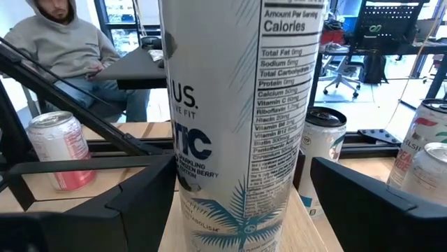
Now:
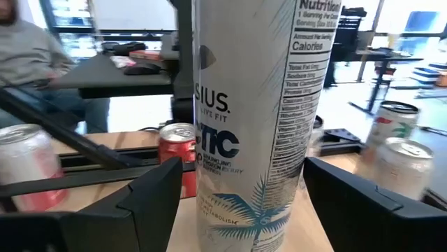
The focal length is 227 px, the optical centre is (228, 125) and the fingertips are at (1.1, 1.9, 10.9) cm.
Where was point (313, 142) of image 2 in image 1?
[332, 142]
